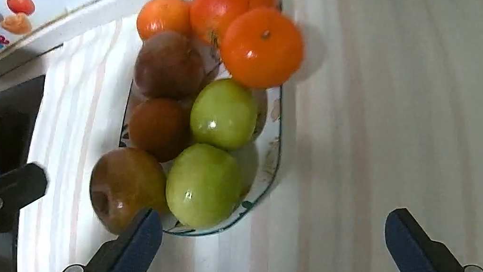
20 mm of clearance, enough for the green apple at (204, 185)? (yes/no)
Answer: no
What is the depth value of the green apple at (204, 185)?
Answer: 188 mm
